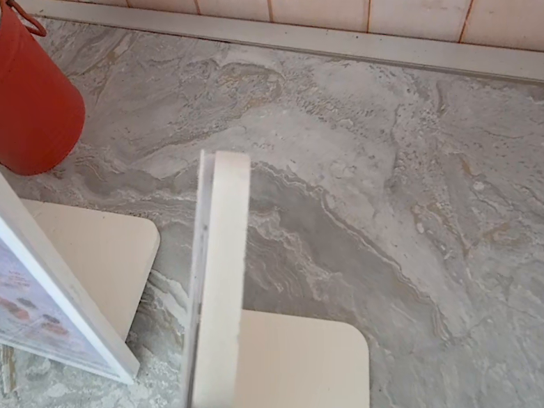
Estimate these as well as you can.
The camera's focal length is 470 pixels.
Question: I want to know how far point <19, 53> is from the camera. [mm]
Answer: approx. 294 millimeters

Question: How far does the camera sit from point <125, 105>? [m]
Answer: approx. 0.381 meters

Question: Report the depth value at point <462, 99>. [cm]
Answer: approx. 33.9 centimeters

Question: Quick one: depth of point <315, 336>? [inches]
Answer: approx. 11.6 inches

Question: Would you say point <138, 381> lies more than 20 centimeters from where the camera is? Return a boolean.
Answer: true

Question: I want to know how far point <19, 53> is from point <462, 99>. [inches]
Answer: approx. 11.7 inches

